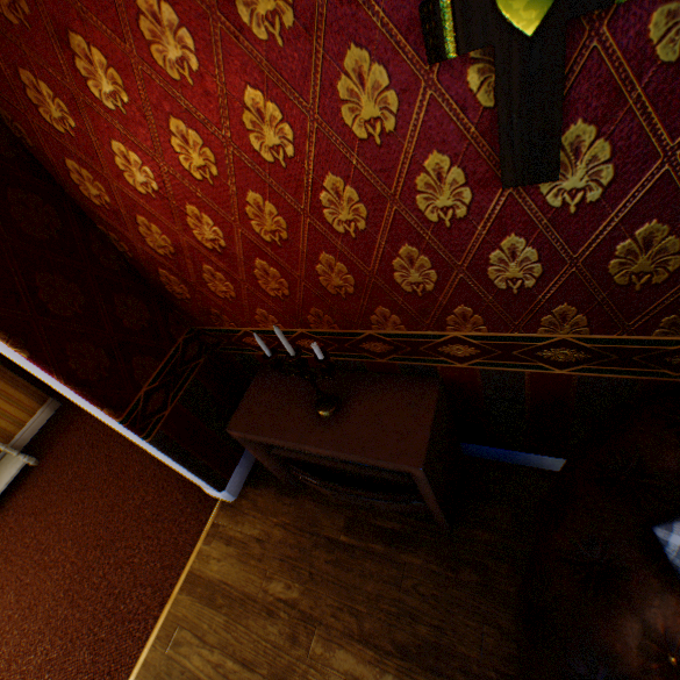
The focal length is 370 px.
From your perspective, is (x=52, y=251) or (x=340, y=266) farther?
(x=52, y=251)

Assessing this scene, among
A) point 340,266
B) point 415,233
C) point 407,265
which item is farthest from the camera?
point 340,266

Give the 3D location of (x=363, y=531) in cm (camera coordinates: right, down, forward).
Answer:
(15, 125, 247)

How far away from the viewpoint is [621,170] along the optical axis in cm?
99

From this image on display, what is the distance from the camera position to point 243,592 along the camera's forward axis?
8.12 feet

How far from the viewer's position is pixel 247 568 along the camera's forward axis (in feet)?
8.42

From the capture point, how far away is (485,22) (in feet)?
2.66

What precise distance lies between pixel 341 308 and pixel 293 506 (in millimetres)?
1694

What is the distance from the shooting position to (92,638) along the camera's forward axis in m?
2.61

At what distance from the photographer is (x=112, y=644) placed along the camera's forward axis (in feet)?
8.33

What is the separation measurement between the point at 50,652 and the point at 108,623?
47 centimetres

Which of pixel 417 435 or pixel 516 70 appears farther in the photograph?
pixel 417 435

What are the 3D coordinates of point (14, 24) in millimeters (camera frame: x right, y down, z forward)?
(-1108, -1073, 1198)

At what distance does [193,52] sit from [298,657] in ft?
9.43

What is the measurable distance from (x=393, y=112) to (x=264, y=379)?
1757 millimetres

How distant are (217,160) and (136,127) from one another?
0.34 meters

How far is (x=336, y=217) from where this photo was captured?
1398mm

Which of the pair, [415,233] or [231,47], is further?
[415,233]

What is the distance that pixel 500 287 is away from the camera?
141 centimetres

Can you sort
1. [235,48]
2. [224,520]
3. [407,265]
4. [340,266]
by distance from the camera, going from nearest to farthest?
[235,48] < [407,265] < [340,266] < [224,520]

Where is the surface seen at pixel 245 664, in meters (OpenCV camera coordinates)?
(-0.55, 1.89, 2.21)

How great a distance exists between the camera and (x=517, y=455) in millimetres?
2337

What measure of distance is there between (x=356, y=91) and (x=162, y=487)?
341 cm
